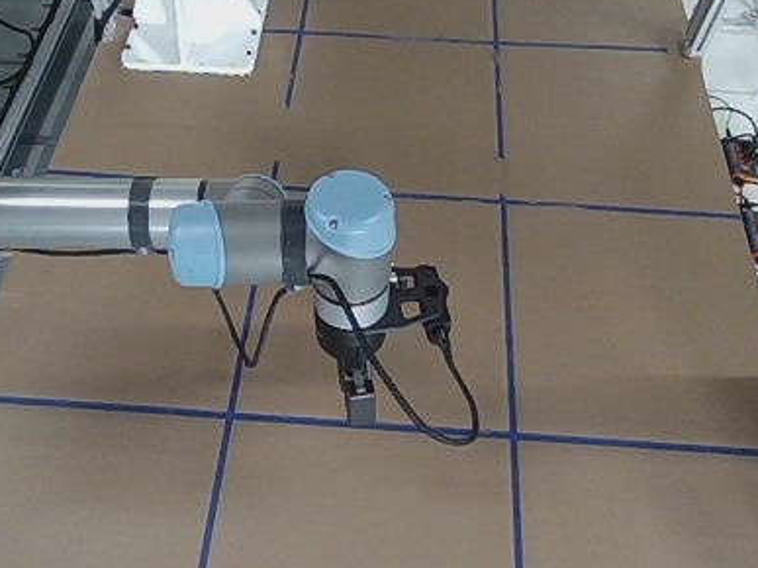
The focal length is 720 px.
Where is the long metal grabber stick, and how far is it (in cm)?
(747, 8), 168.8 cm
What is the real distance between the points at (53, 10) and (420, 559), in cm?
237.6
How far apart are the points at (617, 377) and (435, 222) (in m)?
0.372
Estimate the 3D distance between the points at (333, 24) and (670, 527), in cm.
108.2
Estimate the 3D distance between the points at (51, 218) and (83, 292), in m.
0.452
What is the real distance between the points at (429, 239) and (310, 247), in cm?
60.2
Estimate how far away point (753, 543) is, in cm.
92.9
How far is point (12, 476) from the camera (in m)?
0.979
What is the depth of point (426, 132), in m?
1.333
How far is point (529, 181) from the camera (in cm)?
126.8
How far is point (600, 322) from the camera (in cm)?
111.0
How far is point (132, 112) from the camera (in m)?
1.356
